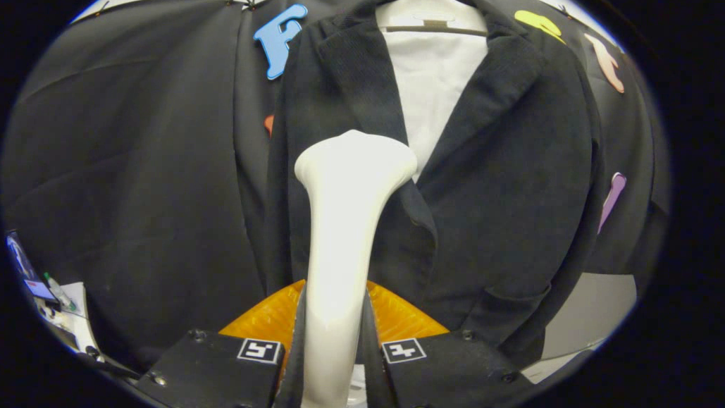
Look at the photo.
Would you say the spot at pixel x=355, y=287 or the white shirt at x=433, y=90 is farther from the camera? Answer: the white shirt at x=433, y=90
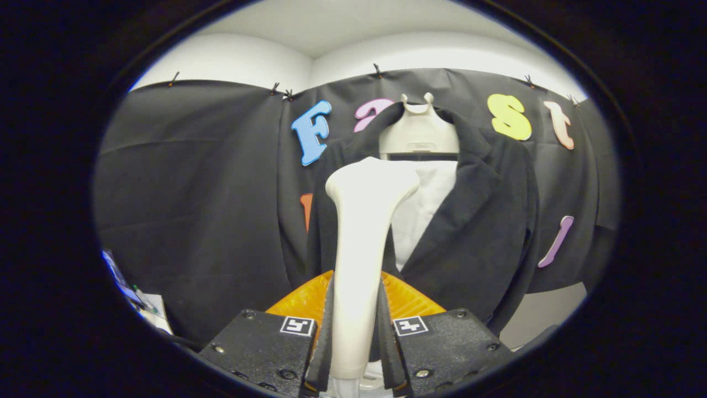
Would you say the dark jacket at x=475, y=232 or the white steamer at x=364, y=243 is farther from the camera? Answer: the dark jacket
